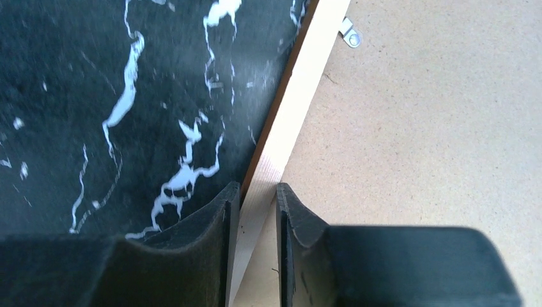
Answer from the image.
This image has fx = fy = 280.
The range from the camera to pixel column 353, row 216 is 177 mm.
Pixel column 479, row 270 lies at roughly 31 mm from the camera.
Between pixel column 126, row 187 and pixel column 387, row 240, the nearer to the camera turns out to be pixel column 387, row 240.
Of pixel column 39, row 94 and pixel column 358, row 181, the camera is farther from pixel column 358, row 181.
The distance separating pixel column 126, row 187 and pixel column 387, row 240 is roughly 150 mm.
The straight-line distance between pixel column 39, row 94 and pixel column 479, row 270 is 176 mm.
Looking through the camera, pixel column 153, row 210 is about 155 mm away.
